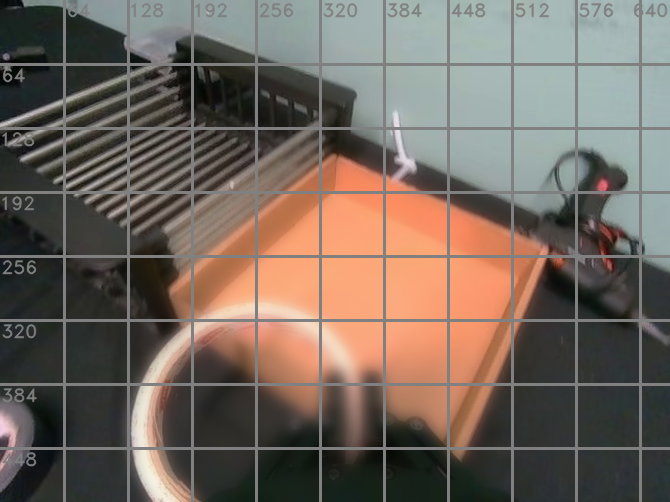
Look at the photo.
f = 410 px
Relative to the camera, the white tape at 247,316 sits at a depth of 19.2 cm.
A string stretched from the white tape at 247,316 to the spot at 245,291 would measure 12.7 cm.
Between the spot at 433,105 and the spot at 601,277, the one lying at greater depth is the spot at 433,105.
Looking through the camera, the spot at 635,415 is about 26.6 cm away.
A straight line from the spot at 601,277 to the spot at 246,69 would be 35.4 cm long.
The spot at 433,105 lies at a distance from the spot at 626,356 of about 27.6 cm.
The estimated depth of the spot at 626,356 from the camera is 29.7 cm.
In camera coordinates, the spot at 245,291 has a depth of 31.6 cm.
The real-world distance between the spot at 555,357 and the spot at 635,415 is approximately 5.7 cm.
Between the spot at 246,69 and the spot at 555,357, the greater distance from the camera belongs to the spot at 246,69.
